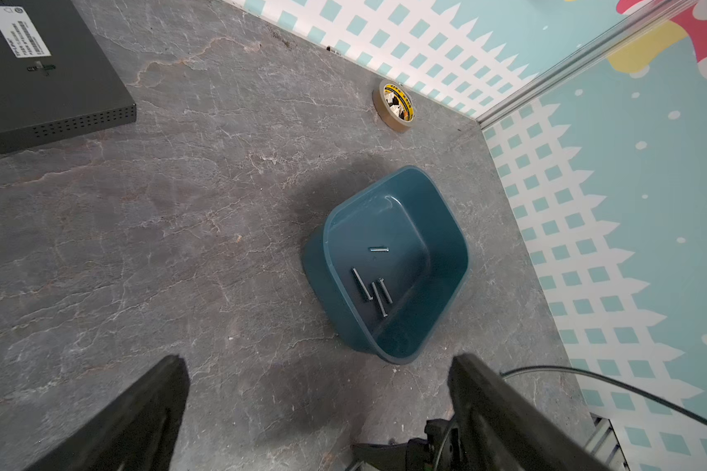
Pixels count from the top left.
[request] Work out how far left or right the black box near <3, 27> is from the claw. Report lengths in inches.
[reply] Just about 9.4 in left.
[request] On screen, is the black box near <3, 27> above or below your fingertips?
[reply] In the image, the black box near <3, 27> is above the fingertips.
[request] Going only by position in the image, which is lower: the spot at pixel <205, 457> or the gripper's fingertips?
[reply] The spot at pixel <205, 457> is lower in the image.
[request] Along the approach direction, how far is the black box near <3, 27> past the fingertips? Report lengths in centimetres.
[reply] Looks like 18.8 cm.
